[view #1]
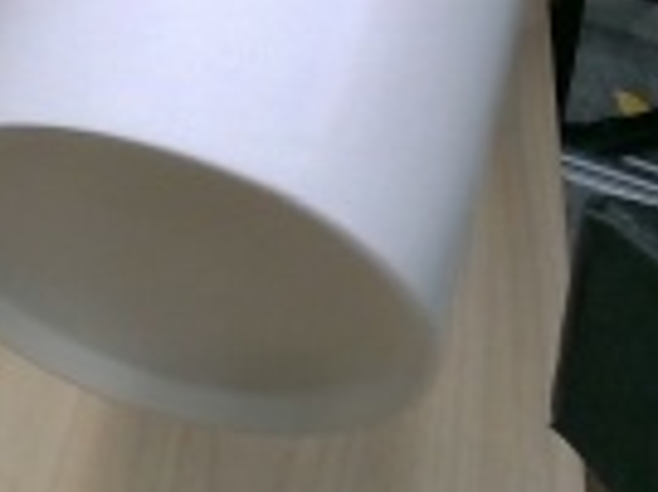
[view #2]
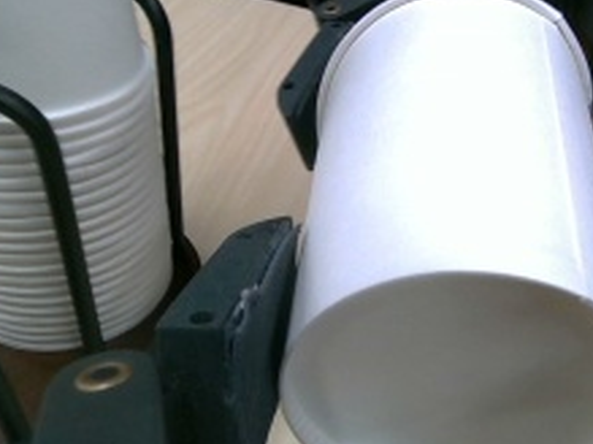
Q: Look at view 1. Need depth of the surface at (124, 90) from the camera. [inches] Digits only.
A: 3.5
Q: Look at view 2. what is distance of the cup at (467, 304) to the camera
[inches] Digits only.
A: 2.6
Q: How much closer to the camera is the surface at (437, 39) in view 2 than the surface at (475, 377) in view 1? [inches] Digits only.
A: 5.9
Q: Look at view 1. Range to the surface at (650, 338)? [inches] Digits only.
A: 3.5
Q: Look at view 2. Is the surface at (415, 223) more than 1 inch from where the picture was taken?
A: yes
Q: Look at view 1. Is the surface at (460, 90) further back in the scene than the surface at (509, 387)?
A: no
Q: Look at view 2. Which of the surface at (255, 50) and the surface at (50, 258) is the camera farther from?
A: surface at (255, 50)
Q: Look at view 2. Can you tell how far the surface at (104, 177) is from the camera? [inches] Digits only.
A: 7.8
